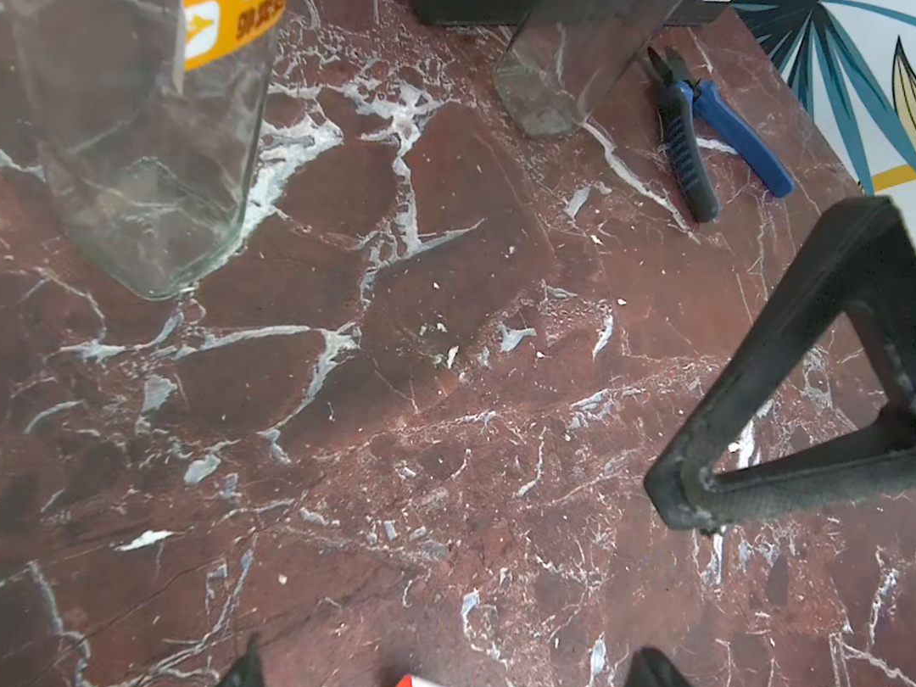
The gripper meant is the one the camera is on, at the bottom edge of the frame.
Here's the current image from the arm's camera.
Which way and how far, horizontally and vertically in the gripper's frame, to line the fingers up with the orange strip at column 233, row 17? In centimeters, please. Left by 5.2 cm, up by 9.3 cm
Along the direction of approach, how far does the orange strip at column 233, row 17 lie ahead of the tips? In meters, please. 0.094 m
